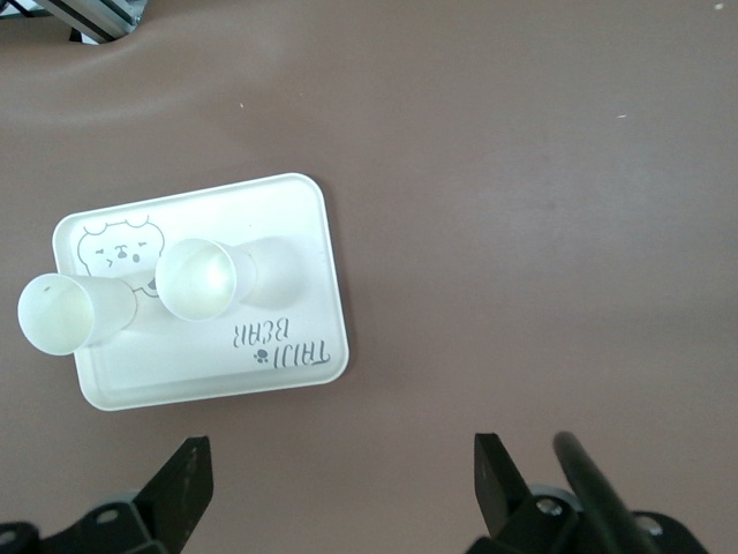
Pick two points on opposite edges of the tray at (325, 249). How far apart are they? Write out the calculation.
Actual size ≈ 22.2 cm
Opposite edges: (183, 194), (217, 396)
Size in the image = √((217 - 183)² + (396 - 194)²) = 205 px
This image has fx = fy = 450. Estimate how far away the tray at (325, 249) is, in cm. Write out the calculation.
Distance = focal length × actual size / size in the image = 450 × 22.2 / 205 = 48.7 cm
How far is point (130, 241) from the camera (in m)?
0.49
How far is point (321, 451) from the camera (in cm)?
48.2
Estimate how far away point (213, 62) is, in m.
0.47
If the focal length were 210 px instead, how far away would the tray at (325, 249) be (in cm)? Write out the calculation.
Distance = focal length × actual size / size in the image = 210 × 22.2 / 205 = 22.7 cm
